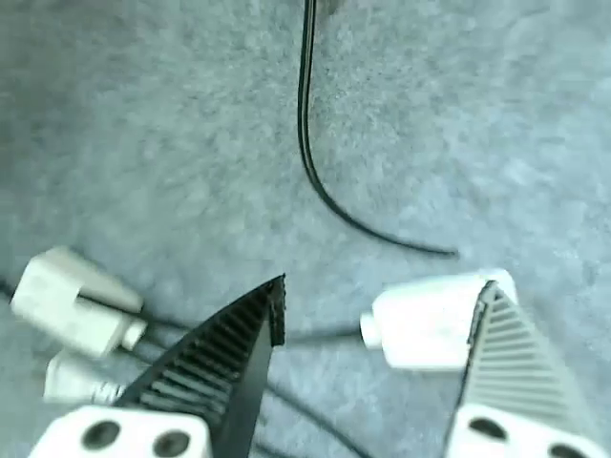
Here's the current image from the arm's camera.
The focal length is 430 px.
What's the distance from my viewpoint to the white two-prong plug at (427, 322)?
A: 17 centimeters
B: 4 centimeters
C: 6 centimeters
D: 10 centimeters
A
Is the surface at (596, 19) out past 9 centimeters from the camera?
A: No
B: Yes
B
At what distance from the camera does the surface at (331, 409) appear?
A: 20 centimeters
B: 57 centimeters
C: 33 centimeters
D: 12 centimeters
A
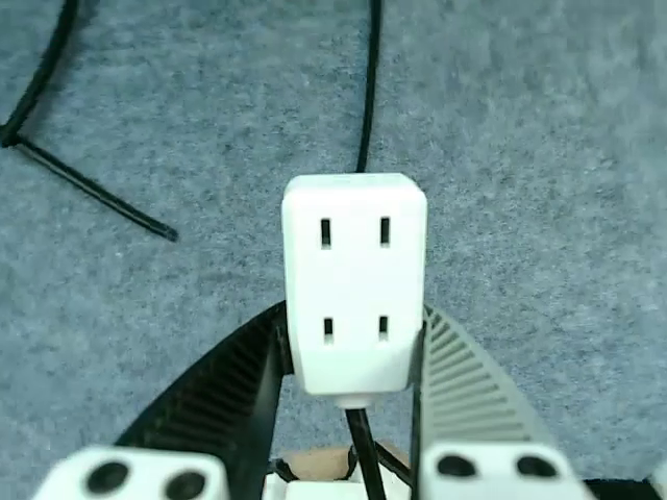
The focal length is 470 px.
What's the distance from my viewpoint to the white outlet socket block at (354, 281)?
A: 11 centimeters
B: 20 centimeters
C: 6 centimeters
D: 38 centimeters
A
Is the surface at (638, 188) out past 40 centimeters from the camera?
A: No
B: Yes
A
At what distance from the camera does the surface at (223, 42) appear?
A: 29 centimeters
B: 17 centimeters
C: 10 centimeters
B
